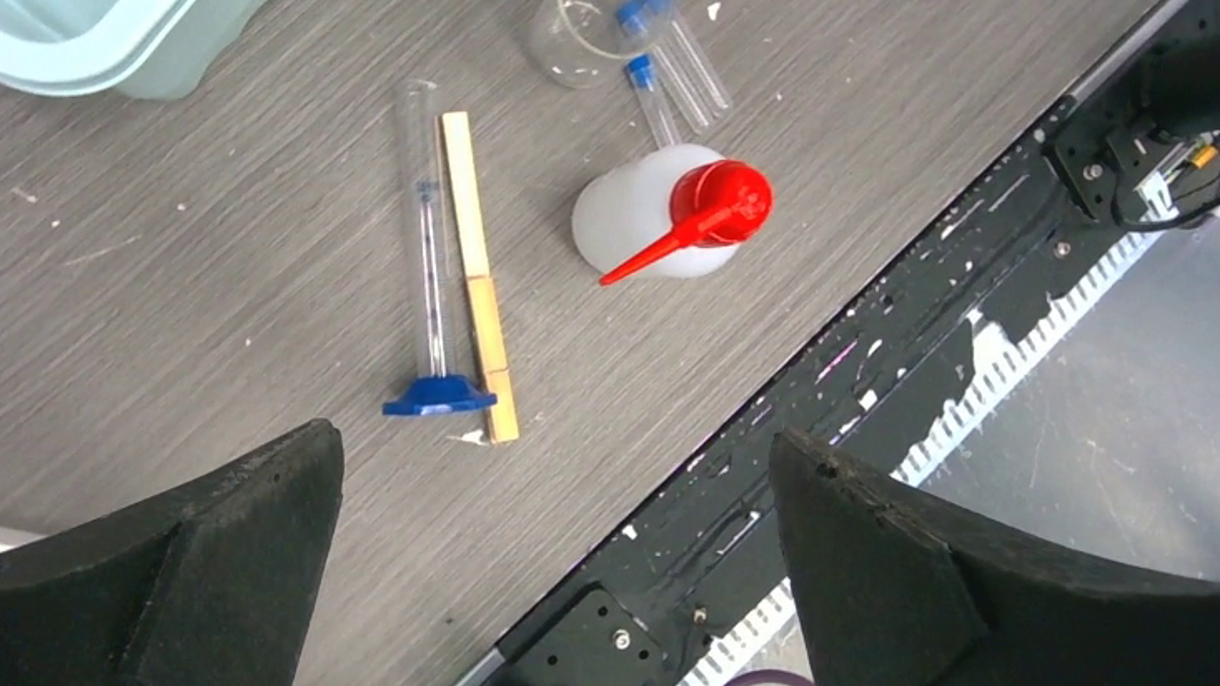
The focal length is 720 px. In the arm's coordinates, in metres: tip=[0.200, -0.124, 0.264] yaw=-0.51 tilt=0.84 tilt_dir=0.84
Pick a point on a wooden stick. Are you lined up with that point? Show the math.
Wooden stick: at (505, 430)
Going straight down, the gripper lands at: (452, 358)
Offset right in the picture ≈ 0.028 m
Offset up in the picture ≈ -0.040 m
Picture right, in the arm's axes = (cos(yaw), sin(yaw)) = (cos(-0.51), sin(-0.51)) = (0.873, -0.488)
Picture up, in the arm's axes = (-sin(yaw), cos(yaw)) = (0.488, 0.873)
Move = offset right × picture right + offset up × picture up = 0.028 × (0.873, -0.488) + (-0.040) × (0.488, 0.873) = (0.005, -0.049) m
New position = tip + move = (0.200, -0.124) + (0.005, -0.049) = (0.205, -0.173) m
Length of the move = √(0.005² + (-0.049)²) = 0.049 m
Lined up (within 0.02 m)? 0.049 ≥ 0.02, so no
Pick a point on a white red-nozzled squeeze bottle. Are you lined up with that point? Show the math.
White red-nozzled squeeze bottle: at (666, 213)
Going straight down, the gripper lands at: (452, 358)
Offset right in the picture ≈ 0.080 m
Offset up in the picture ≈ 0.064 m
Picture right, in the arm's axes = (cos(yaw), sin(yaw)) = (cos(-0.51), sin(-0.51)) = (0.873, -0.488)
Picture up, in the arm's axes = (-sin(yaw), cos(yaw)) = (0.488, 0.873)
Move = offset right × picture right + offset up × picture up = 0.080 × (0.873, -0.488) + 0.064 × (0.488, 0.873) = (0.101, 0.017) m
New position = tip + move = (0.200, -0.124) + (0.101, 0.017) = (0.301, -0.107) m
Length of the move = √(0.101² + 0.017²) = 0.102 m
Lined up (within 0.02 m)? 0.102 ≥ 0.02, so no
